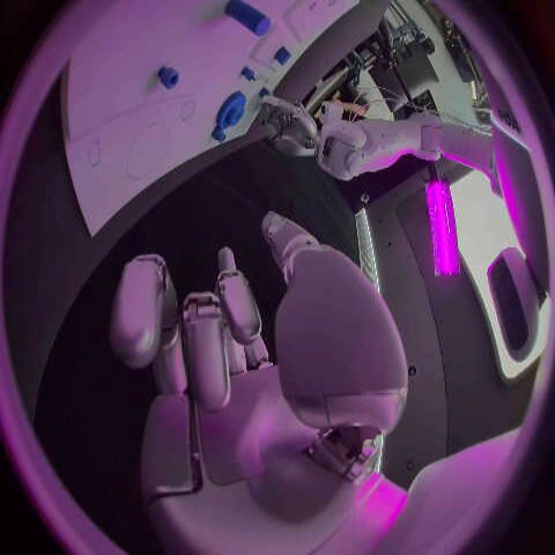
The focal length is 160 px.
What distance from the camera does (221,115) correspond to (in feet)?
0.64
